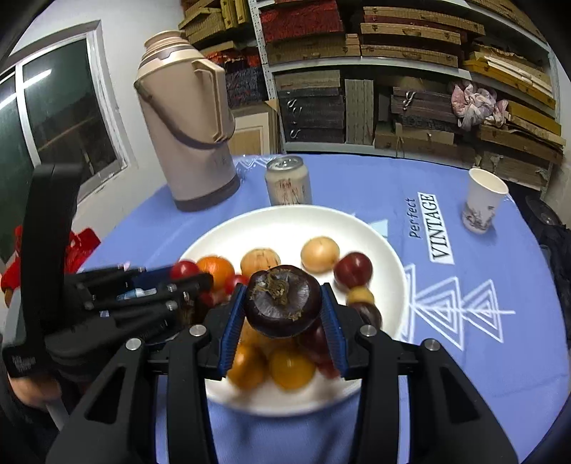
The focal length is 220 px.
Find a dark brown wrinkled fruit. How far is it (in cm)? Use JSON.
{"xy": [282, 303], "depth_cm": 10.3}
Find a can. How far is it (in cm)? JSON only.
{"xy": [286, 173], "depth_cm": 28.7}
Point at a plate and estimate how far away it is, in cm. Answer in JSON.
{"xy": [282, 229], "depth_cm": 30.2}
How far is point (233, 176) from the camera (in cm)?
44.9
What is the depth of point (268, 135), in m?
1.21
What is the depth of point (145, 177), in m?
1.20
